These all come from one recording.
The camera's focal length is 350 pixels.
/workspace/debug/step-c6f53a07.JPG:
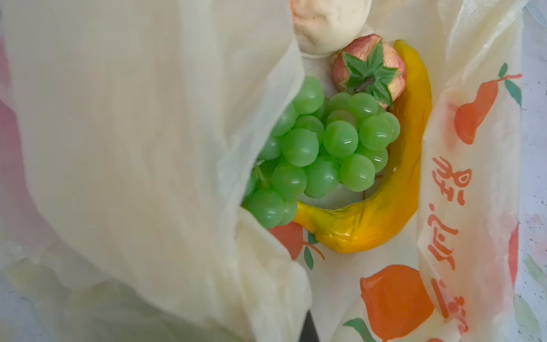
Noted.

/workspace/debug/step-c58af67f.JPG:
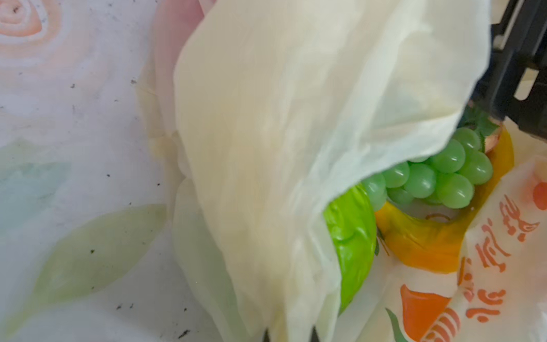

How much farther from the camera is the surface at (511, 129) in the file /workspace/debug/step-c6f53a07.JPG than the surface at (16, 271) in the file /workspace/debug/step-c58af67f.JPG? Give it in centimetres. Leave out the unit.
4.5
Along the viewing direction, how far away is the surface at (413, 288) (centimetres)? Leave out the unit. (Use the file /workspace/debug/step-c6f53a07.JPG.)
17.4
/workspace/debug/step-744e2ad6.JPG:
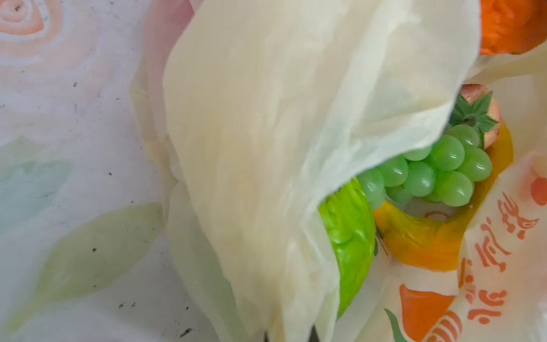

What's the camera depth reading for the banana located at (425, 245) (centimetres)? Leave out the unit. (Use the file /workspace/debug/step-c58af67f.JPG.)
19.9
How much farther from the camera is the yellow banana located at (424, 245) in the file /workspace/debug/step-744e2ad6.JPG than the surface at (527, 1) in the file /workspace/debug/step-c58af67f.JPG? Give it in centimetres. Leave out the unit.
8.6
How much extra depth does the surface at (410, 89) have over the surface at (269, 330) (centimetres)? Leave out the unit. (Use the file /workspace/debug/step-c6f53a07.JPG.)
14.3
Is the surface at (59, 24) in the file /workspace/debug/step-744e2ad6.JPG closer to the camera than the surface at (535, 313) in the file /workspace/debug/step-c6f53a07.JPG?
Yep.
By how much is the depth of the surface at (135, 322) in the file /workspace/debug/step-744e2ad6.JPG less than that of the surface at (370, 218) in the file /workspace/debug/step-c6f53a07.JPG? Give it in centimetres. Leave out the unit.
4.4
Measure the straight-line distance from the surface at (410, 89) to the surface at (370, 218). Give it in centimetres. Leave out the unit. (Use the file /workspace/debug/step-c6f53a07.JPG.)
8.7
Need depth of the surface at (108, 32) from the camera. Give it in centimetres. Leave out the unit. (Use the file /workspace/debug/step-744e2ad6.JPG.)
16.4
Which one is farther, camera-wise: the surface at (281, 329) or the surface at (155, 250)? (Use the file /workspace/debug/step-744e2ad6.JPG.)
surface at (155, 250)
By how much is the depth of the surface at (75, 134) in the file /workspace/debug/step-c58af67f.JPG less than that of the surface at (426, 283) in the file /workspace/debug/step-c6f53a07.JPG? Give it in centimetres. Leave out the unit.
2.7
